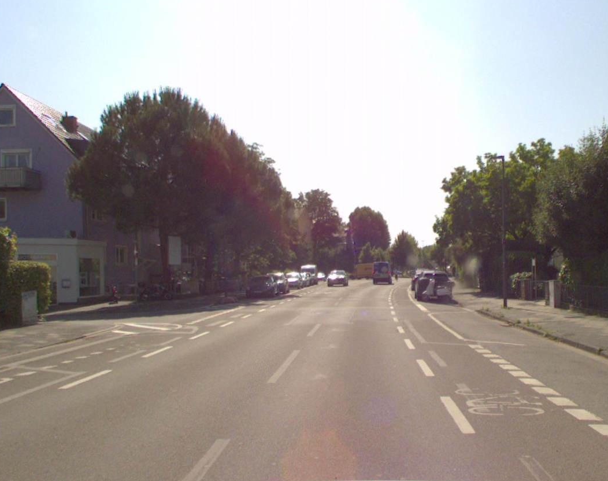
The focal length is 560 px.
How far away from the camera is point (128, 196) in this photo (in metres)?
30.4

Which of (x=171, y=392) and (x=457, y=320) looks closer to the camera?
(x=171, y=392)

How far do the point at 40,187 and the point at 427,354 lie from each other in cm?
3163

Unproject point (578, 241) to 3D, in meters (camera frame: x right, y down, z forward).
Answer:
(9.73, 0.02, 18.98)

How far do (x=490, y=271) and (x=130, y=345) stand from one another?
87.3 ft

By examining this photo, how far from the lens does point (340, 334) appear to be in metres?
13.3

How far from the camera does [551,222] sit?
20.5m

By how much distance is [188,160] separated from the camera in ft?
106

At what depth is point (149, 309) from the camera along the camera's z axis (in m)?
26.1

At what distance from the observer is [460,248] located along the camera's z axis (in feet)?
153

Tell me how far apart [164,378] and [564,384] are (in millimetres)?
5538

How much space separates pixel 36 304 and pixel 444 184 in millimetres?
27582

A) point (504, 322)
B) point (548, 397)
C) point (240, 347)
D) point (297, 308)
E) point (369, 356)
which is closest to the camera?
point (548, 397)

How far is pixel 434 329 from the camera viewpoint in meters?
14.2

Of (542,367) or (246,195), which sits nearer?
(542,367)

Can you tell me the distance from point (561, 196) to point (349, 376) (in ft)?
47.5

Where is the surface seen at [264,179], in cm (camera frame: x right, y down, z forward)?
(-231, -377, 3616)

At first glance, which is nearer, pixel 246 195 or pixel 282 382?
pixel 282 382

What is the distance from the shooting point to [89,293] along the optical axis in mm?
33098

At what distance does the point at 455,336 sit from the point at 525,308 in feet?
31.5

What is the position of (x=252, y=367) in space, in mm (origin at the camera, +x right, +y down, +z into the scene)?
(-785, 1988, 8890)

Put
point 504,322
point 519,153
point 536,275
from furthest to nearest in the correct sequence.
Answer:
point 519,153 > point 536,275 > point 504,322

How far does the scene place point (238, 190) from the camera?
36704mm
